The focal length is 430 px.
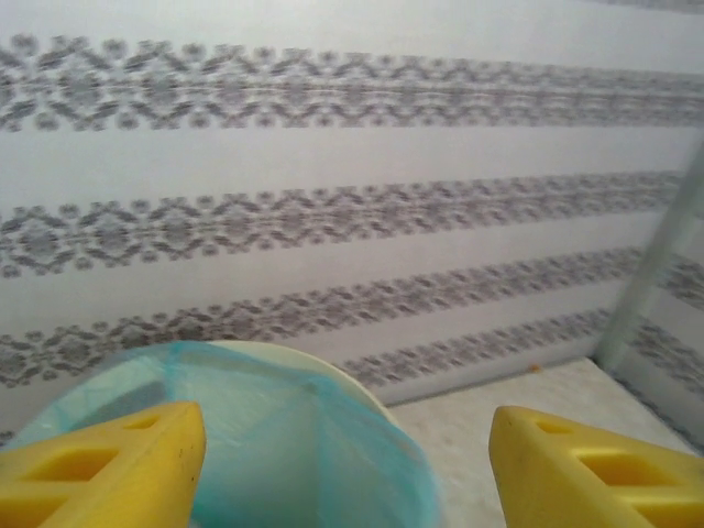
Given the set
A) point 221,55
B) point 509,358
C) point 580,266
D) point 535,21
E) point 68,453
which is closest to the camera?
point 68,453

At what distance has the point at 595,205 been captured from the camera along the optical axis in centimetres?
64.2

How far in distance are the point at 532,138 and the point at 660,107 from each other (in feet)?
0.687

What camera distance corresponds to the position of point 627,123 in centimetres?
57.7

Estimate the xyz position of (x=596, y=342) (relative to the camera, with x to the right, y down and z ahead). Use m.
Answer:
(0.500, 0.149, 0.852)

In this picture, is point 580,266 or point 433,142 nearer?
point 433,142

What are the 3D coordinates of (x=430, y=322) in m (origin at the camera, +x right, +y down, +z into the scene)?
(0.128, 0.082, 0.648)

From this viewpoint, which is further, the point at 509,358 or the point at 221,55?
the point at 509,358

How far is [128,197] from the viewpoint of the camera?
15.71 inches

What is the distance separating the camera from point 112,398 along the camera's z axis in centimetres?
32.6

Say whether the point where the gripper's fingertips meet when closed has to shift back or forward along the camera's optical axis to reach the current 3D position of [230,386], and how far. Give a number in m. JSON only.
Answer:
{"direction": "forward", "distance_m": 0.256}

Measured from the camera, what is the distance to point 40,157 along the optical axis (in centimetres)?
35.7

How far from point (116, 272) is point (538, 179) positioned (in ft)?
1.713

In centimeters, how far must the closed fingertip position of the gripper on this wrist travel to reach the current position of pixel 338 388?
23.8

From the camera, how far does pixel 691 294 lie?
70.4 cm

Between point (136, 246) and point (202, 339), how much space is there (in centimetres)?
14.2

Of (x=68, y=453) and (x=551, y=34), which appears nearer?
(x=68, y=453)

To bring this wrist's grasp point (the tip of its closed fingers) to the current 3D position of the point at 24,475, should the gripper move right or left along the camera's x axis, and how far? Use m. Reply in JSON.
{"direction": "left", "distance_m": 0.048}

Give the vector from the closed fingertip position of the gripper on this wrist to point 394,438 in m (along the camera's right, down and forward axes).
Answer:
(0.032, 0.079, 0.192)

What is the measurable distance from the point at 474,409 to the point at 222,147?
1.832 feet

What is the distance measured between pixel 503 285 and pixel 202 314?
440mm

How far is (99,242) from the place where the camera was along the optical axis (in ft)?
1.348

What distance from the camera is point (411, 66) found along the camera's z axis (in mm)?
433

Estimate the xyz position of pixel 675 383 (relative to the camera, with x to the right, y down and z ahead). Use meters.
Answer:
(0.577, 0.202, 0.745)

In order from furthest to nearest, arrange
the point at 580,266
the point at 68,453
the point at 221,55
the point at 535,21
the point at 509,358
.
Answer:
1. the point at 509,358
2. the point at 580,266
3. the point at 535,21
4. the point at 221,55
5. the point at 68,453

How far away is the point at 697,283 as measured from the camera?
2.275ft

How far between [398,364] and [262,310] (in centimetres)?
25.4
